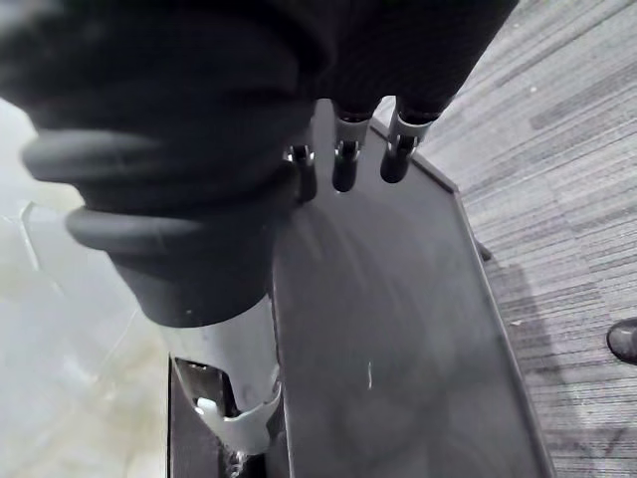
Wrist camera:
Looking at the spot at pixel (x=449, y=237) and the spot at pixel (x=546, y=205), the one further back is the spot at pixel (x=546, y=205).
Looking at the spot at pixel (x=567, y=239) and the spot at pixel (x=199, y=292), the one further back is the spot at pixel (x=567, y=239).
Looking at the spot at pixel (x=549, y=133) and the spot at pixel (x=216, y=99), the one further back is the spot at pixel (x=549, y=133).
The camera's distance to the spot at pixel (x=585, y=234) comes out to 21 inches.
